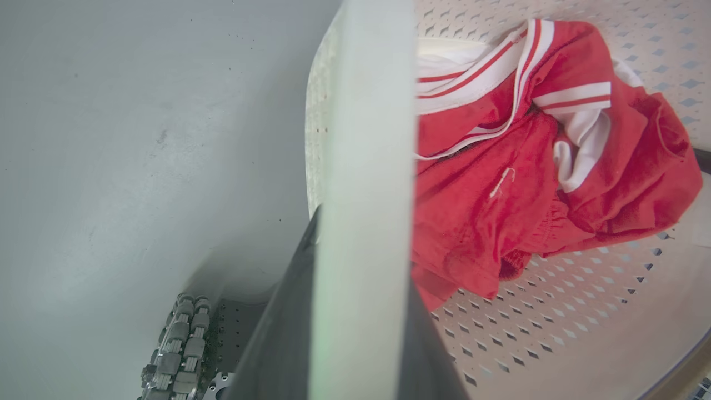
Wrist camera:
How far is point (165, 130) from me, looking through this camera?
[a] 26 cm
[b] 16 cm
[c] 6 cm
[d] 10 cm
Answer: a
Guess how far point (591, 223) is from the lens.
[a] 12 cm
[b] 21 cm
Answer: b
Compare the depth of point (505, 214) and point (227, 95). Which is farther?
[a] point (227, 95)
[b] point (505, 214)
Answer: a
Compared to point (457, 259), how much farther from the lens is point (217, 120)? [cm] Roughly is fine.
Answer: 5 cm
